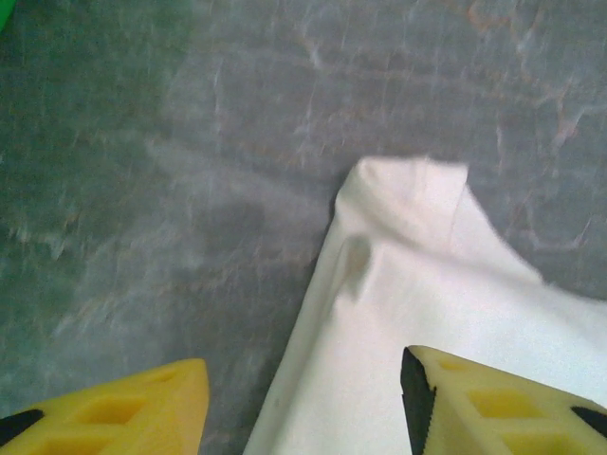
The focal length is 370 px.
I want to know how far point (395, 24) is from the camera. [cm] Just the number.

17.6

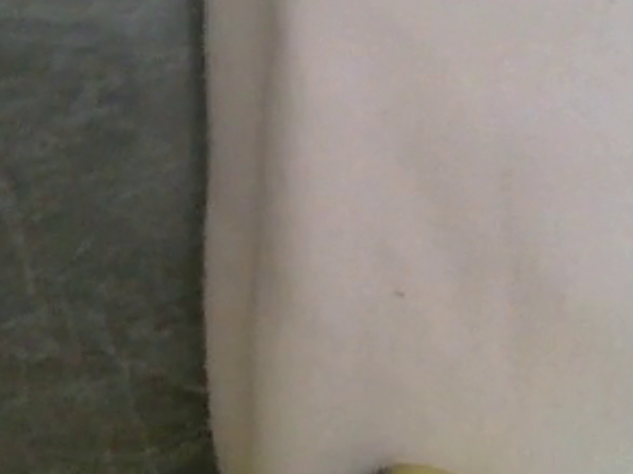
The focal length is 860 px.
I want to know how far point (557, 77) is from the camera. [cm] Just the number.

10.3

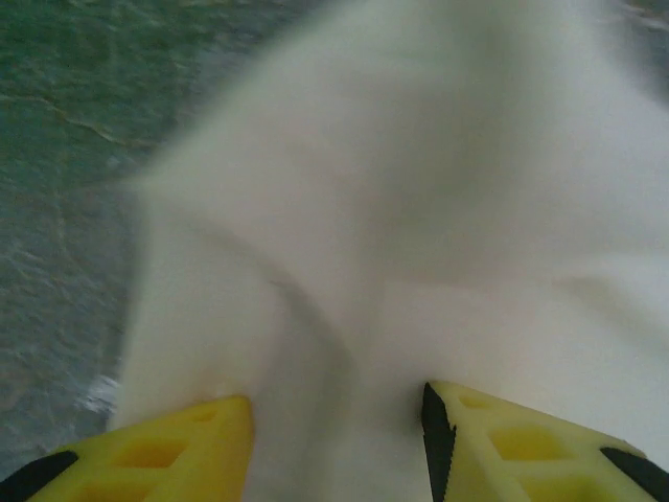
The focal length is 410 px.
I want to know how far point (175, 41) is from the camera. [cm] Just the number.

8.1

